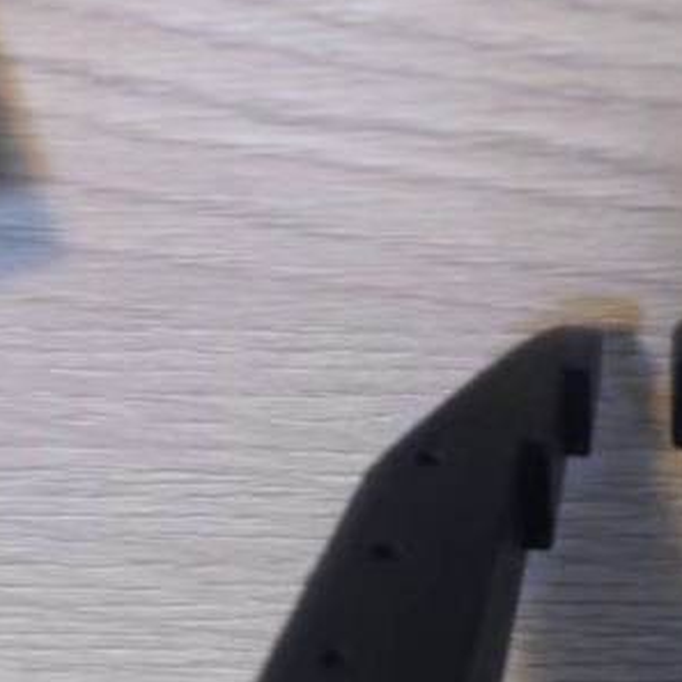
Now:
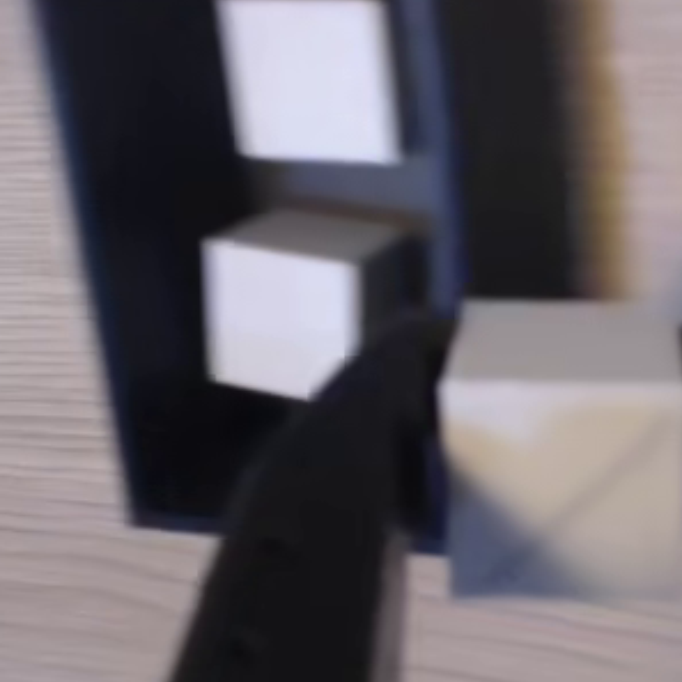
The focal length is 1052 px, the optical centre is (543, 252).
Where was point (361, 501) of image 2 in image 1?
on the gripper
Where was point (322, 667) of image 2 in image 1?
on the gripper
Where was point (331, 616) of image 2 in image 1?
on the gripper
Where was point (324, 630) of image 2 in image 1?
on the gripper
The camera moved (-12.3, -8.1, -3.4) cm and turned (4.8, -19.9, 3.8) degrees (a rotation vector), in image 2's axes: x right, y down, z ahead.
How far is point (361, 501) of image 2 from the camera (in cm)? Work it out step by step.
Match in image 1: it moves with the camera, so can't triangulate
Depth by eye: about 9.6 cm
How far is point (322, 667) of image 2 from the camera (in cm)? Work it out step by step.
Match in image 1: it moves with the camera, so can't triangulate
Depth by eye: about 7.6 cm
